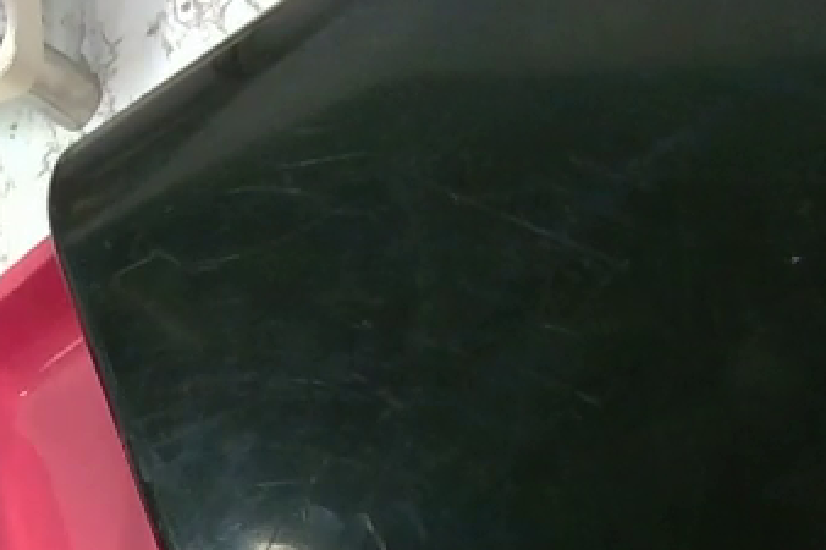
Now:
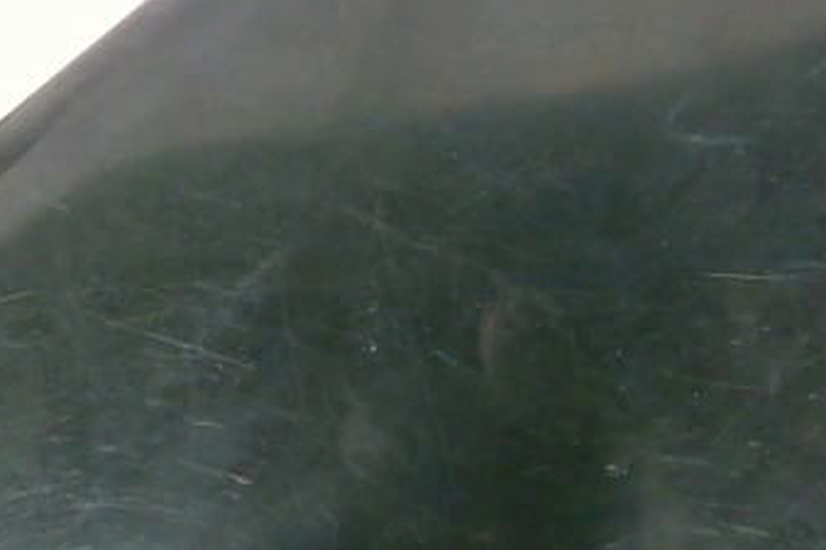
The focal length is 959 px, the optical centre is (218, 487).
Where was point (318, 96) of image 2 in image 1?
out of view
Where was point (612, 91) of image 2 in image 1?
out of view
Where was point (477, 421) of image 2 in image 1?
out of view
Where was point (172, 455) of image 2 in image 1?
[507, 359]
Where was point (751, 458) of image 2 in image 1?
out of view
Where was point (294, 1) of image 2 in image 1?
out of view
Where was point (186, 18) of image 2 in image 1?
out of view
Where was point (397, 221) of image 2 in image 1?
out of view
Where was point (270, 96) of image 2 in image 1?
out of view
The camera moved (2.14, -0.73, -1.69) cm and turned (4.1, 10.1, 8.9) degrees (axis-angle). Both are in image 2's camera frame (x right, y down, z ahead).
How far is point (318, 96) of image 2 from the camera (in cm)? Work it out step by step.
Same point in image 1: out of view, so can't triangulate
Depth ≈ 15.1 cm
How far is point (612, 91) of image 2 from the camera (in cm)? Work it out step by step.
Same point in image 1: out of view, so can't triangulate
Depth ≈ 13.8 cm
